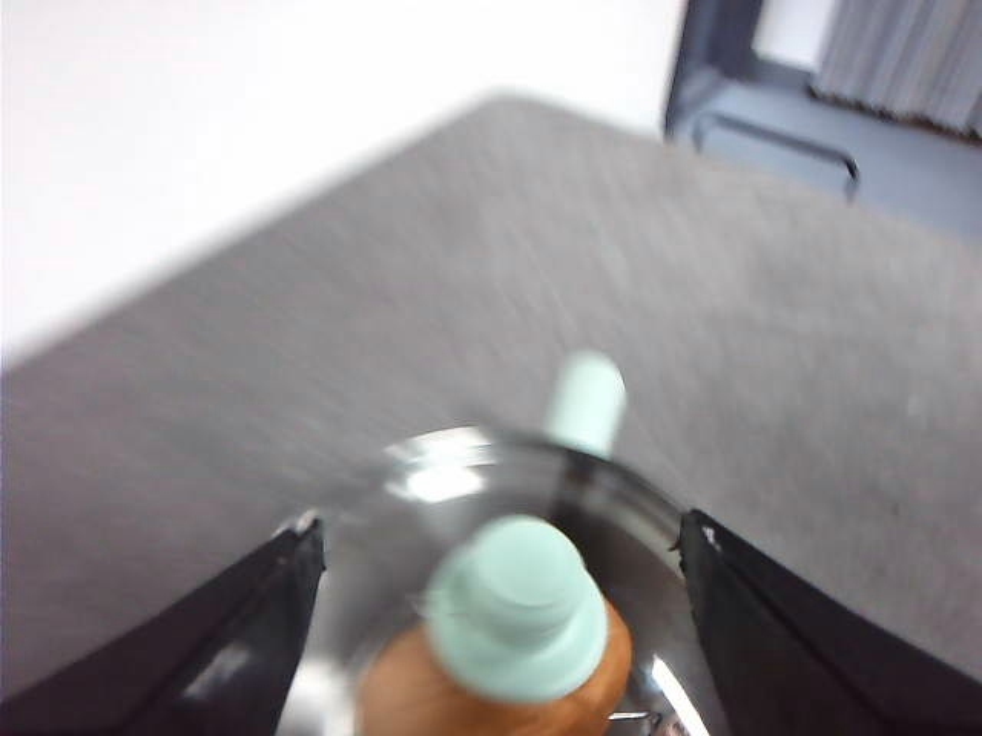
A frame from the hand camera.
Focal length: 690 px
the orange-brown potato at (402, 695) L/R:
Left.
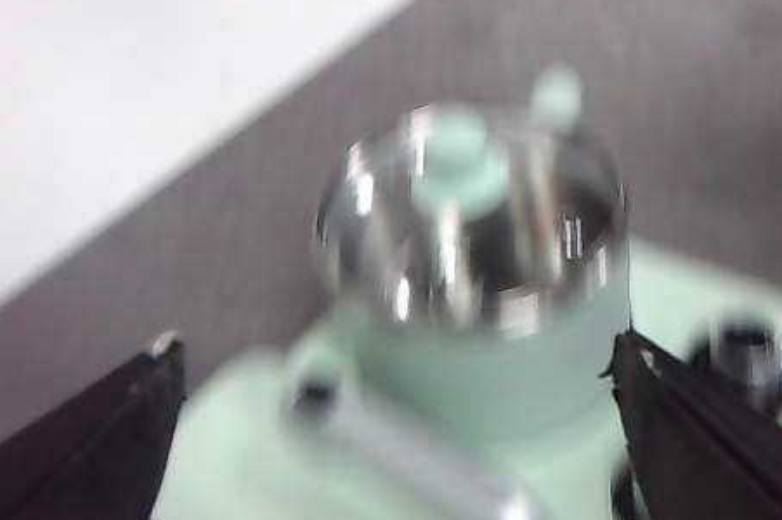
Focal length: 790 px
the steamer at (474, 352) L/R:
Right.
